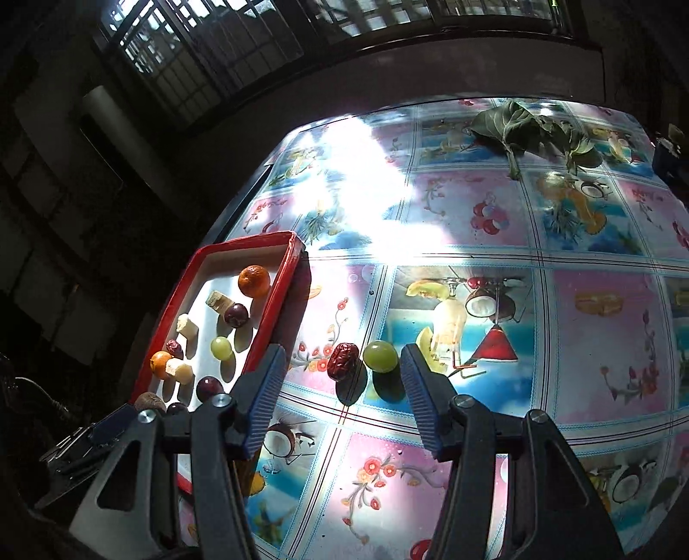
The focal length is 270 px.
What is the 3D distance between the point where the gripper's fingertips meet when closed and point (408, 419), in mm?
80

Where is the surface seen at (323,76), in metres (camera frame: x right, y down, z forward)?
(-0.084, -0.950, 0.940)

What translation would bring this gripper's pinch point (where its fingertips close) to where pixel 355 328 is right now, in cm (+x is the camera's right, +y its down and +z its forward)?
(1.1, 0.1, 9.3)

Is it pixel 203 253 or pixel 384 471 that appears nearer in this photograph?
pixel 384 471

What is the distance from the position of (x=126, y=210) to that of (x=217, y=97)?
0.932 meters

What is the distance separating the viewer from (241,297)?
0.999ft

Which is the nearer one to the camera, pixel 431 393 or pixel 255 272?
pixel 431 393

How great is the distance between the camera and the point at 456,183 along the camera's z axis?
0.270 meters

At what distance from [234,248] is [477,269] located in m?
0.302

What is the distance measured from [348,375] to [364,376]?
0.014 m

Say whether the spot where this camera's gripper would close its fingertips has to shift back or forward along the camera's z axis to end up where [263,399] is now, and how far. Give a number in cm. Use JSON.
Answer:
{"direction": "back", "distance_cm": 4.7}

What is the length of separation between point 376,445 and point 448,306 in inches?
4.66

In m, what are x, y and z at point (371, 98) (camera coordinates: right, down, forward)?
(0.136, -0.844, 0.984)

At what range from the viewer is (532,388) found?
135 mm

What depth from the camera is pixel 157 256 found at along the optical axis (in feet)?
4.742

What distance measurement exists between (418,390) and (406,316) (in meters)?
0.123

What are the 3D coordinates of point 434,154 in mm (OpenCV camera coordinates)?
(129, -179, 320)

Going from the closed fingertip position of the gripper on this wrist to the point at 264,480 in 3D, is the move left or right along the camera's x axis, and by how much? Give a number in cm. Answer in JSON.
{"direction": "left", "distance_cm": 6.4}

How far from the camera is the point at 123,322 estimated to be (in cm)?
123.8

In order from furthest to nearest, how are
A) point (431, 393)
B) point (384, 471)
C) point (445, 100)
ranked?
1. point (445, 100)
2. point (384, 471)
3. point (431, 393)

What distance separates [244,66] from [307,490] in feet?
5.991

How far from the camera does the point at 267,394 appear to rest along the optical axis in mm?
87

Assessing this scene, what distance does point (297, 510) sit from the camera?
0.145m

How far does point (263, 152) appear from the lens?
1.354m

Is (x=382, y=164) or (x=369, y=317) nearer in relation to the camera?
(x=369, y=317)

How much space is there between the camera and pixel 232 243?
0.337 meters

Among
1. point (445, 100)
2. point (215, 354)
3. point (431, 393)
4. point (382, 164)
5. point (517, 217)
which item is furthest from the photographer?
point (445, 100)
